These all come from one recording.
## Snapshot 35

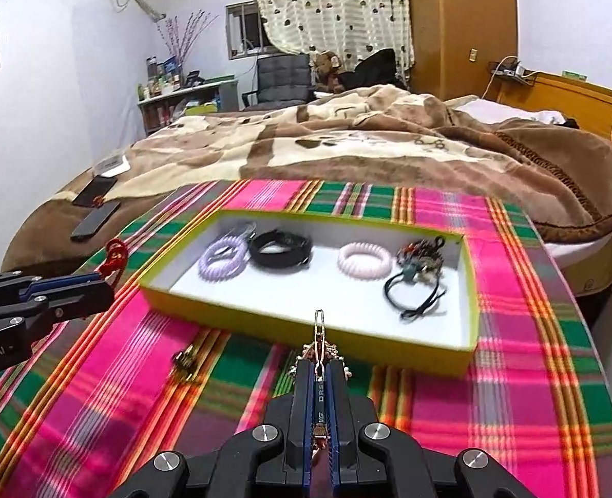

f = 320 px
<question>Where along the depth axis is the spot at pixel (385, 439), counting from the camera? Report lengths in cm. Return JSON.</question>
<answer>{"answer_cm": 6.6}</answer>
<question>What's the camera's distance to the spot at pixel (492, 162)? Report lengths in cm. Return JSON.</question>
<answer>{"answer_cm": 79.9}</answer>
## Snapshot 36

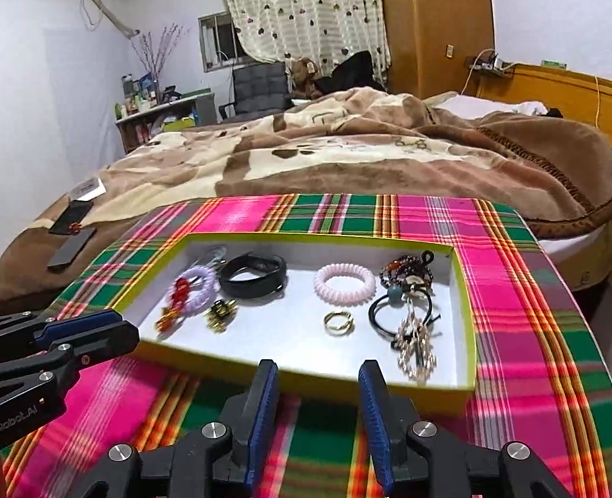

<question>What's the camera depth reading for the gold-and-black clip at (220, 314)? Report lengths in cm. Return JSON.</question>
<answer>{"answer_cm": 25.4}</answer>
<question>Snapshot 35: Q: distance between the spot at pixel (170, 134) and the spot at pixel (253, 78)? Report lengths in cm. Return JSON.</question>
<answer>{"answer_cm": 159.2}</answer>
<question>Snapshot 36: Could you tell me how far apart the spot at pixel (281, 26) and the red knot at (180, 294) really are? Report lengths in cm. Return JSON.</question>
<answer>{"answer_cm": 268.8}</answer>
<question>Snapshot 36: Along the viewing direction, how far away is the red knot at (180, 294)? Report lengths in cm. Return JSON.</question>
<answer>{"answer_cm": 27.0}</answer>
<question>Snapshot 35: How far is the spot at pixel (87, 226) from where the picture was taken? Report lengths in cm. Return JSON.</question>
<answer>{"answer_cm": 60.9}</answer>
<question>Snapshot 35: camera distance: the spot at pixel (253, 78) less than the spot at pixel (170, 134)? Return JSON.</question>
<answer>{"answer": false}</answer>
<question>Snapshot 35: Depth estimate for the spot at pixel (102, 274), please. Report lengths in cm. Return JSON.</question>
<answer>{"answer_cm": 17.4}</answer>
